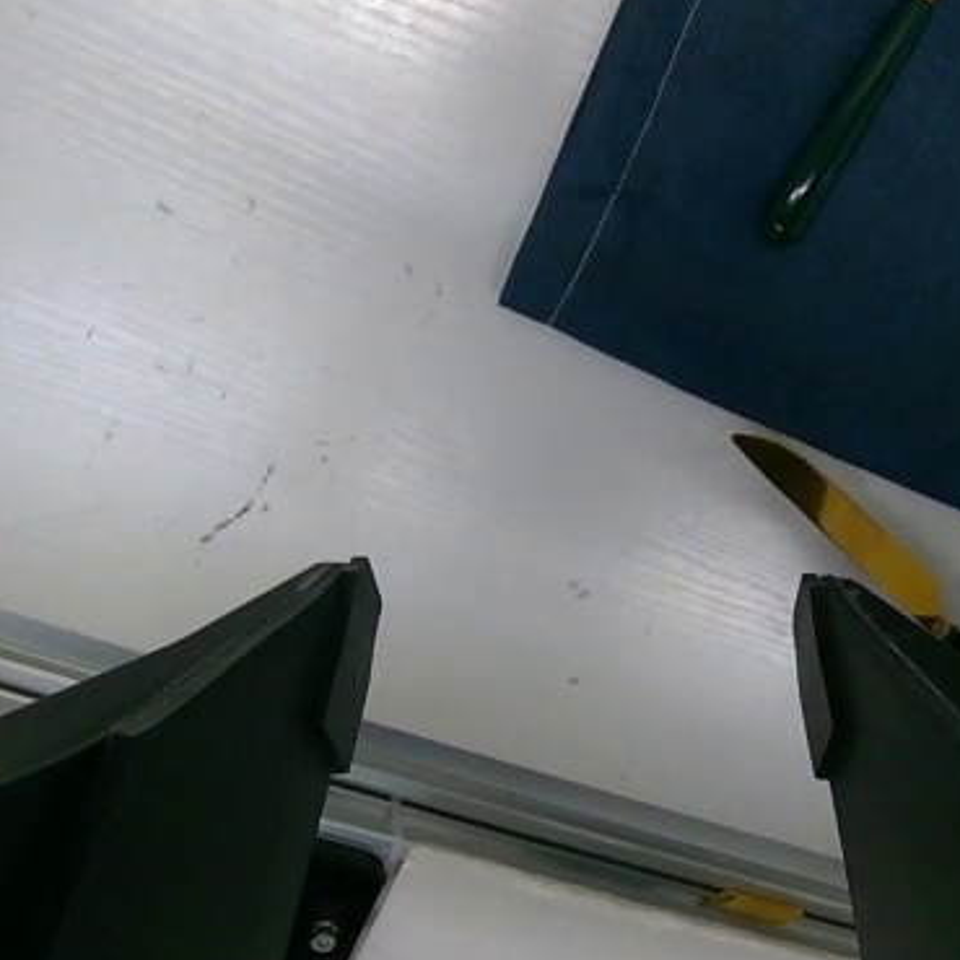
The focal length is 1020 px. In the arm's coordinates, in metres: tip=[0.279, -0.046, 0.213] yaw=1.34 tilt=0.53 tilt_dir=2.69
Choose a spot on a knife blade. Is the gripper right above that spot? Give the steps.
Knife blade: at (828, 522)
Where the gripper would land: (529, 312)
Gap right in the image ~ 0.106 m
Gap up in the image ~ -0.079 m
Image right, in the arm's axes = (cos(yaw), sin(yaw)) = (cos(1.34), sin(1.34)) = (0.229, 0.973)
Image up, in the arm's axes = (-sin(yaw), cos(yaw)) = (-0.973, 0.229)
Move = gap right * image right + gap up * image up = 0.106 * (0.229, 0.973) + (-0.079) * (-0.973, 0.229) = (0.101, 0.085) m
Target = tip + move = (0.279, -0.046) + (0.101, 0.085) = (0.380, 0.039) m
Length of the move = sqrt(0.101**2 + 0.085**2) = 0.132 m
Lined up (within 0.02 m)? 0.132 >= 0.02, so no
